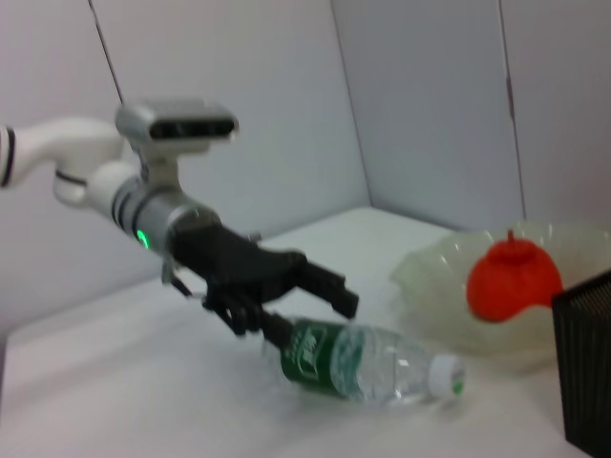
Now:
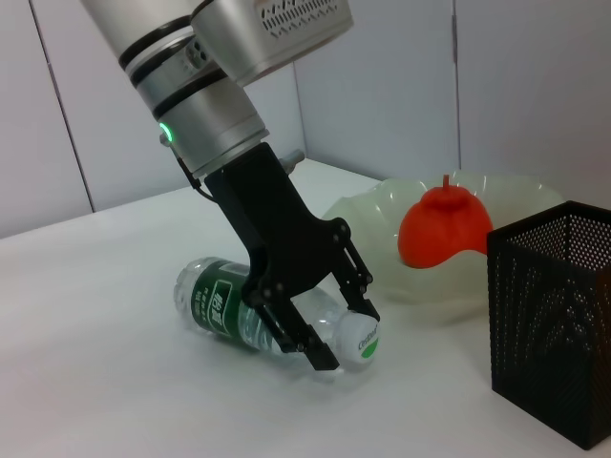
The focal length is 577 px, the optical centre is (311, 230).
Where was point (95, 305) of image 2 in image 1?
[189, 361]
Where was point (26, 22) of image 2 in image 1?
[116, 103]
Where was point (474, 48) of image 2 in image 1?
[529, 104]
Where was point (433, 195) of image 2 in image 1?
[499, 249]
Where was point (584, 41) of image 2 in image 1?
out of view
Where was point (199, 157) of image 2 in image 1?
moved
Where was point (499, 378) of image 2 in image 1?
[572, 430]
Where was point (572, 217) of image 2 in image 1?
out of view
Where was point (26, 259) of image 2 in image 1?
[123, 316]
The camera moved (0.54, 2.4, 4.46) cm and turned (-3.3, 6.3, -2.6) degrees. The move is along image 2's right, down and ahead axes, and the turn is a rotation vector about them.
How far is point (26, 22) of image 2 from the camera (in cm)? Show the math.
Match in image 1: (116, 103)
Lens distortion: small
Without the rotation = (116, 103) rotated by (3.3, -6.3, 2.6) degrees = (46, 50)
Disparity in y = 50 - 22 = 28 px
Pixels from centre = 50 - 230 = -180 px
Depth = (focal length * move down - pixels from centre * move ahead) / disparity = (577 * 2.4 - (-180) * 4.46) / 28 = (1384.8 - (-802.8)) / 28 = 2187.6 / 28 = 78.1 cm
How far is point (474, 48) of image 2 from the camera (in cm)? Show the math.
Match in image 1: (529, 104)
Lens distortion: small
Without the rotation = (529, 104) rotated by (3.3, -6.3, 2.6) degrees = (468, 82)
Disparity in y = 82 - 48 = 34 px
Pixels from centre = 82 - 230 = -148 px
Depth = (focal length * move down - pixels from centre * move ahead) / disparity = (577 * 2.4 - (-148) * 4.46) / 34 = (1384.8 - (-660.08)) / 34 = 2044.88 / 34 = 60.1 cm
